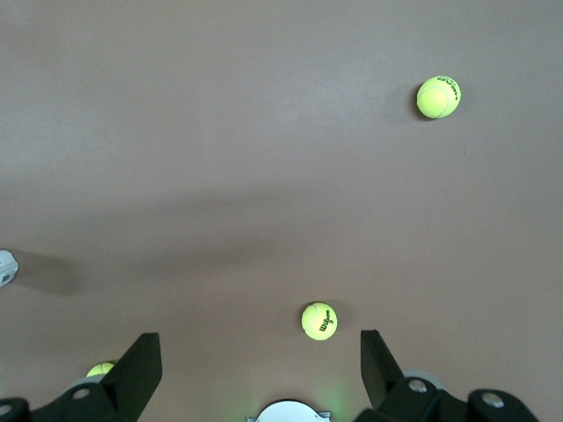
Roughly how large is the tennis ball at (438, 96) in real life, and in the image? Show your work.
True span ≈ 6.5 cm
Edges: (429, 79), (447, 114)
Span in pixels = √((447 - 429)² + (114 - 79)²) = 39 px
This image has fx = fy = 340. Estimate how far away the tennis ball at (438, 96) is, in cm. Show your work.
Distance from the camera = focal length · true span / span in pixels = 340 · 6.5 / 39 = 56.7 cm
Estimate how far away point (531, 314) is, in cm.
68.3
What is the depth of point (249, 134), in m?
0.61
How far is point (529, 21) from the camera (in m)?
0.56
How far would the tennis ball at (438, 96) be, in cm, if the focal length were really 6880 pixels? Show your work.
Distance from the camera = focal length · true span / span in pixels = 6880 · 6.5 / 39 = 1146.7 cm
